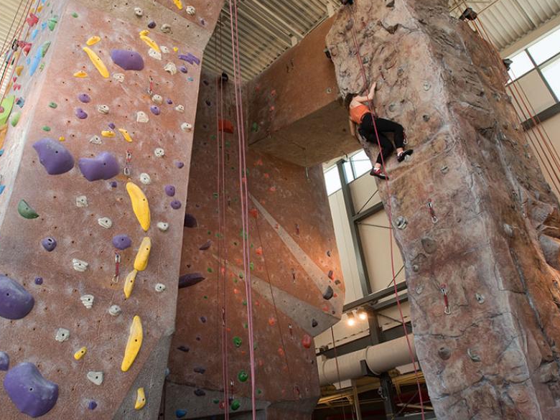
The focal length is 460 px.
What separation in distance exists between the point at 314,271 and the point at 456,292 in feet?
7.39

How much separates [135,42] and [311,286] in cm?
294

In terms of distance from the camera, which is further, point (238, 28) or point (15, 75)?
point (238, 28)

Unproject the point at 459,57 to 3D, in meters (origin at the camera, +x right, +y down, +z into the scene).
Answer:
(1.39, -1.19, 3.73)

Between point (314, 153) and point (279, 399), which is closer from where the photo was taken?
point (279, 399)

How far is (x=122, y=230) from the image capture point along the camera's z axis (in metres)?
2.32

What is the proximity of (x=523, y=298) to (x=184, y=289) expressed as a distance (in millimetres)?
2387

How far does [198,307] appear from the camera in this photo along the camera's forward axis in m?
3.70

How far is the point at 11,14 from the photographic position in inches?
291

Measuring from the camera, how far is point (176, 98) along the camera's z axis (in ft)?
9.81

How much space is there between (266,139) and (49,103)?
2.82 meters

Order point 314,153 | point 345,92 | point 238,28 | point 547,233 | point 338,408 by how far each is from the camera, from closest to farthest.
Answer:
1. point 547,233
2. point 345,92
3. point 314,153
4. point 238,28
5. point 338,408

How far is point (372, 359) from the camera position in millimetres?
6954

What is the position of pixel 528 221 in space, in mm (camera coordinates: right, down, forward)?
(1650, 79, 3223)

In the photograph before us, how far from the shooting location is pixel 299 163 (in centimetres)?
555

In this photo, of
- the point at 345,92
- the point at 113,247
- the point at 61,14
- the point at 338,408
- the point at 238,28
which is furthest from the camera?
the point at 338,408

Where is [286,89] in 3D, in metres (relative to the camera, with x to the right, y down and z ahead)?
(0.05, -1.29, 4.93)

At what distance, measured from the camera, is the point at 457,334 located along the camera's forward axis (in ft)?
8.98

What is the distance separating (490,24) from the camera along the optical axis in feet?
27.8

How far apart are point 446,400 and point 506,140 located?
1.99m

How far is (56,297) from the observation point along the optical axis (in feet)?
6.48

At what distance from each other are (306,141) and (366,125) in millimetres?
1550

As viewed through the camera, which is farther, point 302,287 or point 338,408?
point 338,408
